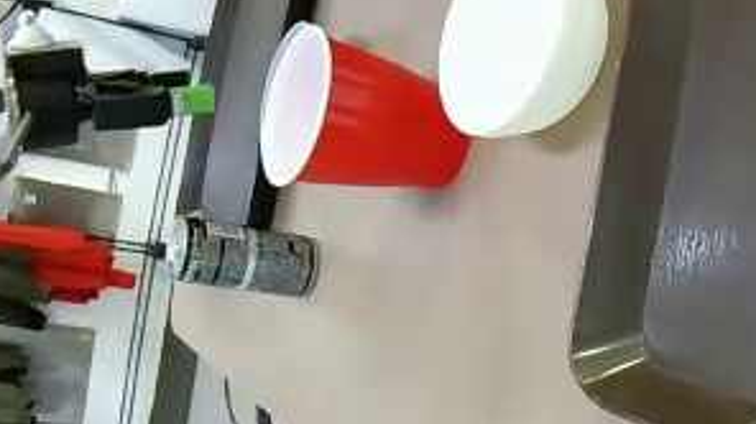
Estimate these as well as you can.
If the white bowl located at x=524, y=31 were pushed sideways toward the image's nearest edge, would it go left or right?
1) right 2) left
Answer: 1
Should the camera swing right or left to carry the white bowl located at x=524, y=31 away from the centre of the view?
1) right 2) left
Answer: 2
